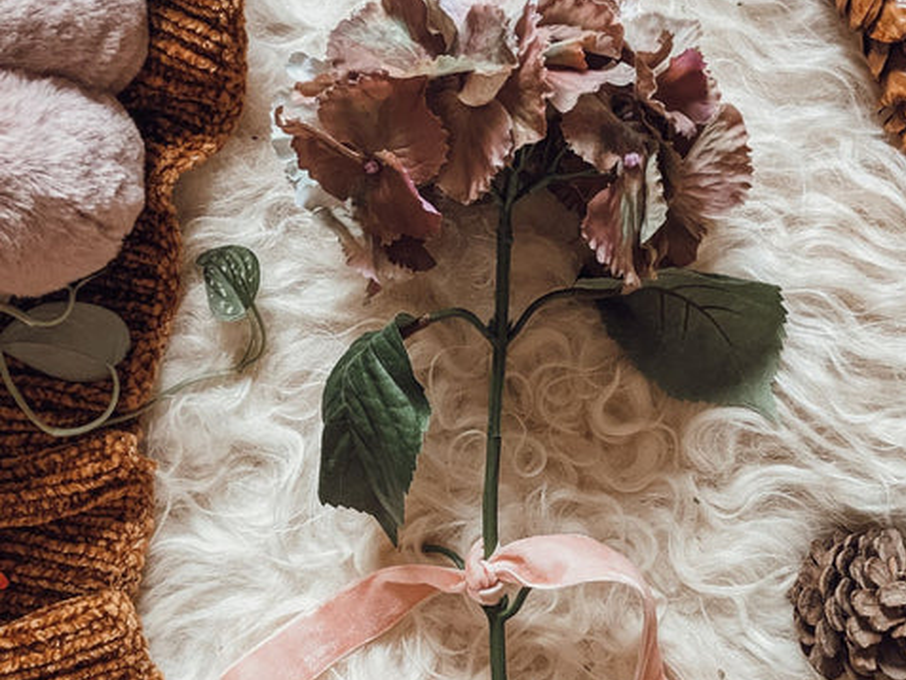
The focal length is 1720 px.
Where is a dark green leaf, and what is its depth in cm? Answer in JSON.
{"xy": [373, 428], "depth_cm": 64.4}
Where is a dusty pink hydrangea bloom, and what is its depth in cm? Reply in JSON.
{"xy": [513, 95], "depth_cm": 60.8}
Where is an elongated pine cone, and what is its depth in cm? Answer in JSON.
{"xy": [901, 6], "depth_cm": 66.2}
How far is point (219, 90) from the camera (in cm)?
69.1
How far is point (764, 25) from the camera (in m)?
0.69
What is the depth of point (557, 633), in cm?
69.0
